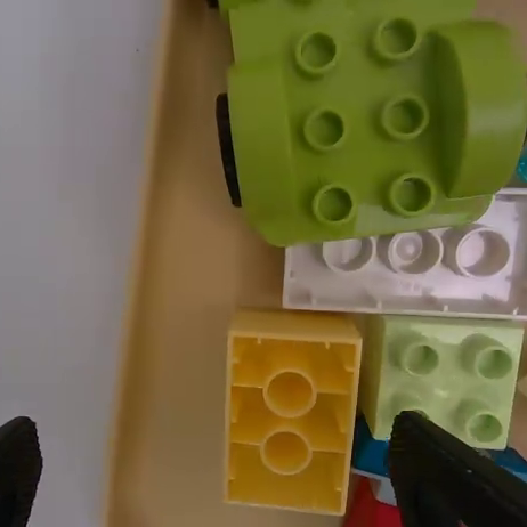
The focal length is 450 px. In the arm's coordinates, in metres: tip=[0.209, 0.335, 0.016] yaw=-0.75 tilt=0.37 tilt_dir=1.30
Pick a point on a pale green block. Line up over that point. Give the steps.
Pale green block: at (445, 381)
Where the gripper would land: (231, 395)
Offset right in the picture ≈ 0.055 m
Offset up in the picture ≈ 0.004 m
Picture right, in the arm's axes = (cos(yaw), sin(yaw)) = (cos(-0.75), sin(-0.75)) = (0.732, -0.682)
Picture up, in the arm's axes = (-sin(yaw), cos(yaw)) = (0.682, 0.732)
Move = offset right · picture right + offset up · picture up = 0.055 · (0.732, -0.682) + 0.004 · (0.682, 0.732) = (0.043, -0.035) m
Target = tip + move = (0.209, 0.335) + (0.043, -0.035) = (0.252, 0.300) m
Distance to move = √(0.043² + (-0.035)²) = 0.055 m
Lined up before moving (within 0.02 m)? 0.055 ≥ 0.02, so no
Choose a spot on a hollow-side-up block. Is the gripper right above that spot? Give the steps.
Hollow-side-up block: at (289, 411)
Where the gripper would land: (231, 395)
Offset right in the picture ≈ 0.015 m
Offset up in the picture ≈ -0.003 m
Picture right, in the arm's axes = (cos(yaw), sin(yaw)) = (cos(-0.75), sin(-0.75)) = (0.732, -0.682)
Picture up, in the arm's axes = (-sin(yaw), cos(yaw)) = (0.682, 0.732)
Move = offset right · picture right + offset up · picture up = 0.015 · (0.732, -0.682) + (-0.003) · (0.682, 0.732) = (0.009, -0.012) m
Target = tip + move = (0.209, 0.335) + (0.009, -0.012) = (0.218, 0.323) m
Distance to move = √(0.009² + (-0.012)²) = 0.015 m
Lined up (within 0.02 m)? 0.015 < 0.02, so yes
